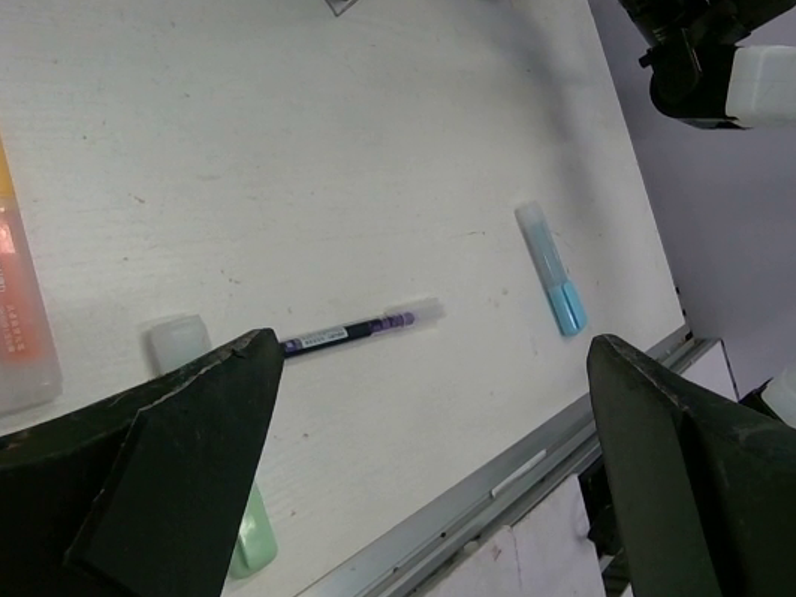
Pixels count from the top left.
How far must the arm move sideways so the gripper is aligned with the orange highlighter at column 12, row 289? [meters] left: 0.158
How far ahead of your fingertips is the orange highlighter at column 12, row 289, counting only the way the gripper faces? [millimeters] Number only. 50
